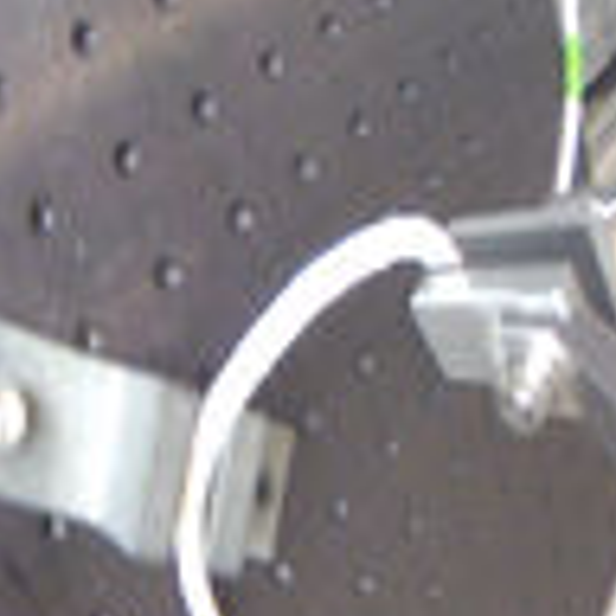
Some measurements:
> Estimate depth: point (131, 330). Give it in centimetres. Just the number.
15.6
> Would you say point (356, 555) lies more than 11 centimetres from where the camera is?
yes
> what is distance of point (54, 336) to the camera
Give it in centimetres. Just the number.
14.4
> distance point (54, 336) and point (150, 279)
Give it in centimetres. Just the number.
2.6
